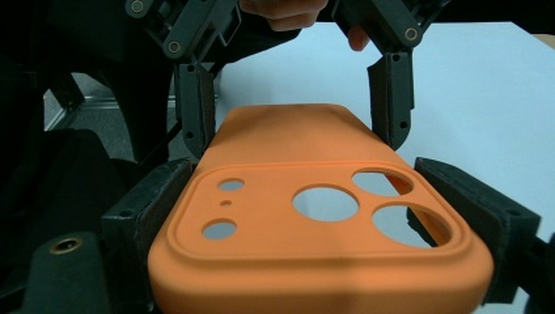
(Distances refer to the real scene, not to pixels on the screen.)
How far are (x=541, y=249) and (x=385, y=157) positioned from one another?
0.043m

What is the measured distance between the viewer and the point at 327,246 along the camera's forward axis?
0.059 m

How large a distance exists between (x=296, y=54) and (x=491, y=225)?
0.384 meters

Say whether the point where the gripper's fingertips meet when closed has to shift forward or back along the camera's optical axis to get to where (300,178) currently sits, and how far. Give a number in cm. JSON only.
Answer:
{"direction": "back", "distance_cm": 3.0}

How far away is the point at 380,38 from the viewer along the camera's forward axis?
12.5 cm

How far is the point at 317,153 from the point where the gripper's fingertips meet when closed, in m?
0.019

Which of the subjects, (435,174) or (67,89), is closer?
(435,174)

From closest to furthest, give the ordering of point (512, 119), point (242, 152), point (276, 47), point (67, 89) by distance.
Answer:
1. point (242, 152)
2. point (512, 119)
3. point (276, 47)
4. point (67, 89)

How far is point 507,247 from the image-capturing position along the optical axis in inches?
2.36

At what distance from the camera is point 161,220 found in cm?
7.0

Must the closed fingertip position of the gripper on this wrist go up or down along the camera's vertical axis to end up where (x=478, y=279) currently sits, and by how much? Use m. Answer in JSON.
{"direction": "down", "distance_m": 0.017}

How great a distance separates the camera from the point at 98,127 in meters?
1.215

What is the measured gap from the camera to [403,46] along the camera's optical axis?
117 mm

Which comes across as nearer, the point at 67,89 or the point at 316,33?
the point at 316,33

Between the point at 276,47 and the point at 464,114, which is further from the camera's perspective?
the point at 276,47

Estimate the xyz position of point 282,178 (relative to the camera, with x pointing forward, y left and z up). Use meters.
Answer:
(0.083, -0.001, -0.006)

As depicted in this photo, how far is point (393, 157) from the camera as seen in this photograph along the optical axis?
92mm

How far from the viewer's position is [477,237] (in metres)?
0.063

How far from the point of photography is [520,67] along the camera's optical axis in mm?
397

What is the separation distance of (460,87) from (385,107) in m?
0.328

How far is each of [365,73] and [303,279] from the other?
0.367 meters

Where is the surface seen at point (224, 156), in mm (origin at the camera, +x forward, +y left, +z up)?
(97, 18, 0)

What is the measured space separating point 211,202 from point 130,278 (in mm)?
24

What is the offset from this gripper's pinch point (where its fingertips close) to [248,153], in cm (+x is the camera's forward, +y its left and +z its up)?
(-1.4, 1.9, 0.8)

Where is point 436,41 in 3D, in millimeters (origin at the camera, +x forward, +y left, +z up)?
(450, -255, 184)

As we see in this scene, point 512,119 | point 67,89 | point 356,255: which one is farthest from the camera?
point 67,89

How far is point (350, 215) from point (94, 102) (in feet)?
4.761
